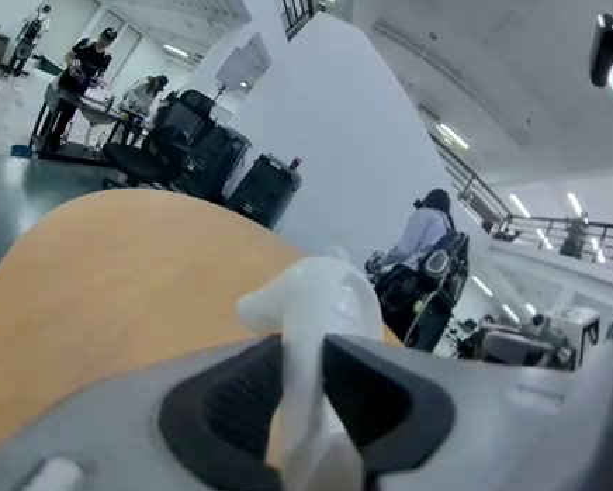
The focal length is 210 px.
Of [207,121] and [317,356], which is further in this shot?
[207,121]

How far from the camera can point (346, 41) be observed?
266.0 cm

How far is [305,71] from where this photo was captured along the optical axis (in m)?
2.739

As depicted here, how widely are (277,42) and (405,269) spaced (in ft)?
12.139

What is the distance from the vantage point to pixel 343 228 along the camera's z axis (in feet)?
10.357

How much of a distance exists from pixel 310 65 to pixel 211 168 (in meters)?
2.338

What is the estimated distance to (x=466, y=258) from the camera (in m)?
1.266

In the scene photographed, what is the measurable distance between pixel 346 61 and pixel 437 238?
325.3 cm

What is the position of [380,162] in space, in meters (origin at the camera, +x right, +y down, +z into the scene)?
(1.134, -1.247, 3.020)

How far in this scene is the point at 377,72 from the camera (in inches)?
109.40

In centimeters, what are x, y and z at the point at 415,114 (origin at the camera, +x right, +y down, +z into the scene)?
(181.9, -210.8, 294.5)

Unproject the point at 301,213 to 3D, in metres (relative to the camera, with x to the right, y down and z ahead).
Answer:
(-0.069, -0.473, 3.068)

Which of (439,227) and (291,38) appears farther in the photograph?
(291,38)

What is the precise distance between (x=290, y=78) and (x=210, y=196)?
2.260 metres

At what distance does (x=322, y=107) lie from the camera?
2834 mm

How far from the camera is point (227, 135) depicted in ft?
7.104

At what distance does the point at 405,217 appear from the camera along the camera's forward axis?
3218 millimetres

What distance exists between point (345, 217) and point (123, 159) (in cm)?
275.0

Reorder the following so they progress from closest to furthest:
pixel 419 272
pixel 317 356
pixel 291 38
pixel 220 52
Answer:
pixel 317 356 → pixel 419 272 → pixel 220 52 → pixel 291 38

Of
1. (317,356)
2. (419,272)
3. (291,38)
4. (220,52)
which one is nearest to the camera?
(317,356)

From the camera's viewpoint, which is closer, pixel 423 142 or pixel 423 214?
pixel 423 214

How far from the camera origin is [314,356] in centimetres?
9.7

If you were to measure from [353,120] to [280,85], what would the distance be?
1.265 meters
